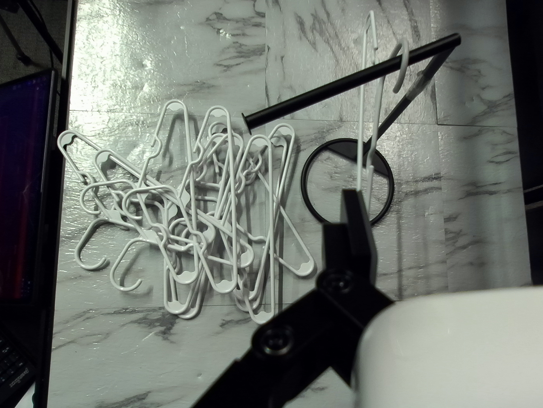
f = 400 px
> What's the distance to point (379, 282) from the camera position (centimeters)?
The camera is separated from point (379, 282) by 64.9 cm.
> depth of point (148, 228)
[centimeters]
Point (148, 228) appears at a camera distance of 63.9 cm.
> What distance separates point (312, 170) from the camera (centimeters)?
In this image, the depth of point (312, 170) is roughly 67.4 cm.
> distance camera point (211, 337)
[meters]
In this image, the depth of point (211, 337) is roughly 0.621 m.
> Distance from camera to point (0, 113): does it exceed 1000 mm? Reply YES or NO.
NO.
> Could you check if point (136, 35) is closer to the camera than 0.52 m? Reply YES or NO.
NO.
